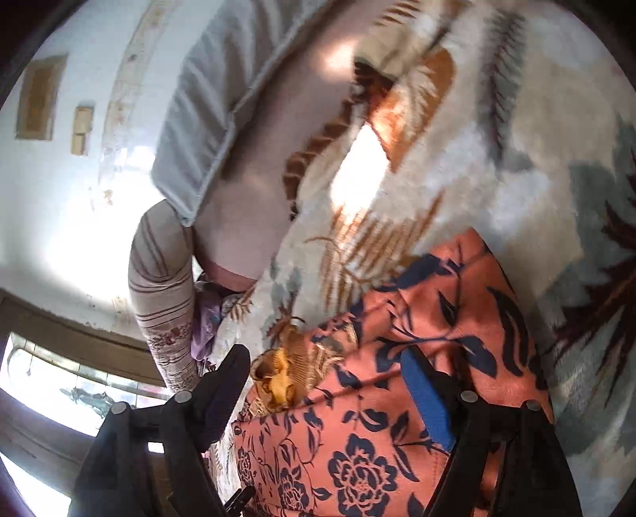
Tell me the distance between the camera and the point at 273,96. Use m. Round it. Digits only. 0.27
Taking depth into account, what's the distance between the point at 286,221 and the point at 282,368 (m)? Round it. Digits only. 0.25
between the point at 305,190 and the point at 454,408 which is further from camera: point at 305,190
